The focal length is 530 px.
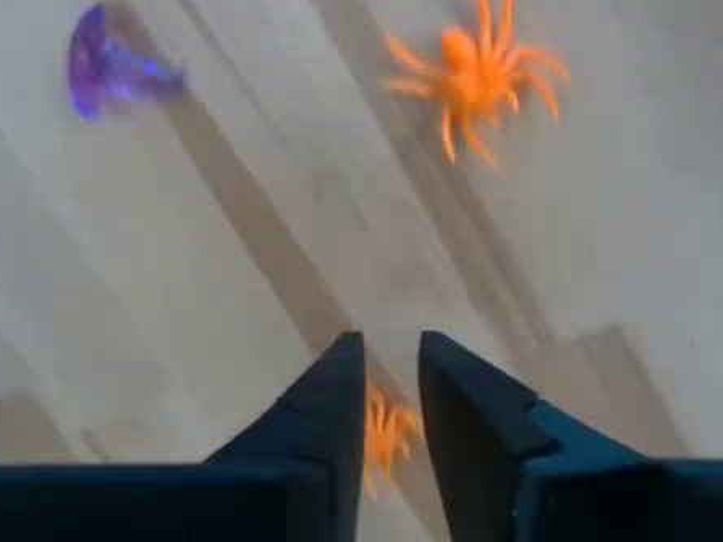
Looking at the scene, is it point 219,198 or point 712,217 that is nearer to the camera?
point 712,217

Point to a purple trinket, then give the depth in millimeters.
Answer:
(110, 62), 119 millimeters

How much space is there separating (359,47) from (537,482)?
0.284 feet

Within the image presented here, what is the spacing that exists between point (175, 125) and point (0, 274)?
0.08 metres

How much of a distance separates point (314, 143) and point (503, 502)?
3.18 inches

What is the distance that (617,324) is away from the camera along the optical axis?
11.7cm

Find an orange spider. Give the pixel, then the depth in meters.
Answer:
[477, 71], 0.103 meters

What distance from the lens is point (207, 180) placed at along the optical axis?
125 mm

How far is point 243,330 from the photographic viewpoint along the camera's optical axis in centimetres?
14.0

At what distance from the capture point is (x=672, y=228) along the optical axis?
4.23 inches

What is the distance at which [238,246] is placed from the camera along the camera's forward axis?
0.427ft

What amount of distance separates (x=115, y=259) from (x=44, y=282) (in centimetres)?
2.7

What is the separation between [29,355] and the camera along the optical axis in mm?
161

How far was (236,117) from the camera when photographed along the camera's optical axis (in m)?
0.12

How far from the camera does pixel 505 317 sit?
0.402 feet

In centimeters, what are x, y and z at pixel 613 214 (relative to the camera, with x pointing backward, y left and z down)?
(-10.9, -5.2, -1.2)

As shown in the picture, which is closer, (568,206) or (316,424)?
(316,424)

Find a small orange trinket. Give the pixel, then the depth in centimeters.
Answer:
[384, 434], 14.2 centimeters

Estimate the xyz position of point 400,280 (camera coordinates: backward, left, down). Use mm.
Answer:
(-124, -9, 2)
